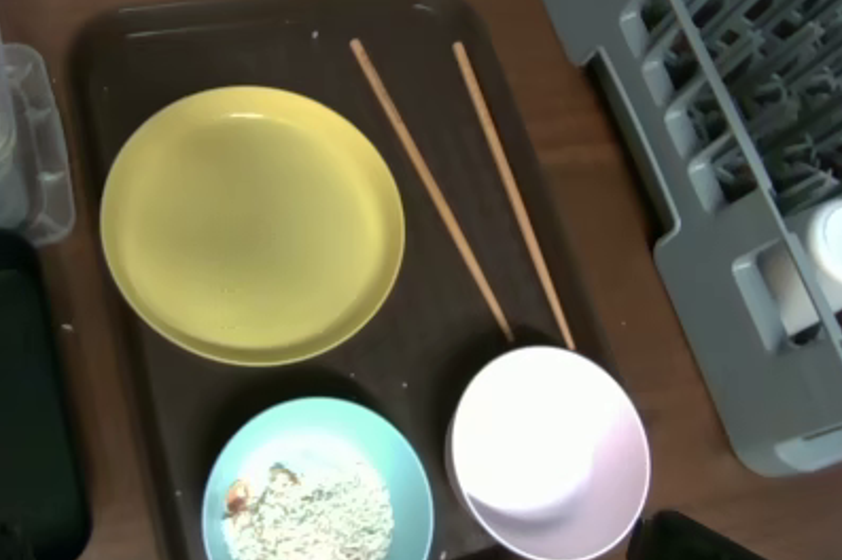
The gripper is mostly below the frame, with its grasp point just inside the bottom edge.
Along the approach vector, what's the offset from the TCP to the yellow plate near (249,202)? 356 millimeters.
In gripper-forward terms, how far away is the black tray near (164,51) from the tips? 425 millimeters.
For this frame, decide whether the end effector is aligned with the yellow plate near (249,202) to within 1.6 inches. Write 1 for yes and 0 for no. 0
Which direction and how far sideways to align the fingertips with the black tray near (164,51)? Left by 111 millimeters.
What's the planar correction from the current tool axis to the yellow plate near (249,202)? Left by 50 millimeters, then down by 60 millimeters.
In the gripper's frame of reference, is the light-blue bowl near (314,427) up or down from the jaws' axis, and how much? Down by 159 millimeters.
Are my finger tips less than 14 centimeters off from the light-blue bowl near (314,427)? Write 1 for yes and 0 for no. 0
